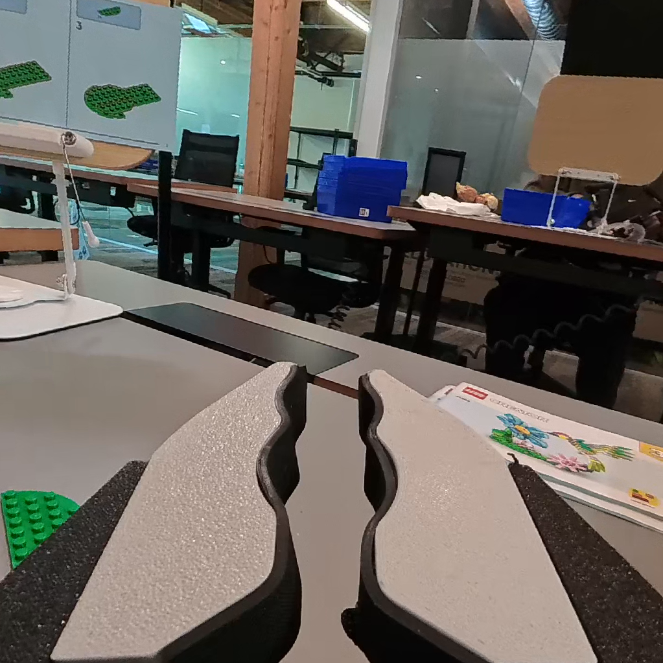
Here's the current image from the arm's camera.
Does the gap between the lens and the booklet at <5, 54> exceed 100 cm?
no

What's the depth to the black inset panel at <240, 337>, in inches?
approx. 22.1 in

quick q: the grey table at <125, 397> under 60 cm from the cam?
yes

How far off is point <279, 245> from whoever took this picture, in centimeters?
approx. 203.4 cm

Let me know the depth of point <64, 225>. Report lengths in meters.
approx. 0.562 m

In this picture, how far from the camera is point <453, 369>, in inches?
approx. 22.0 in

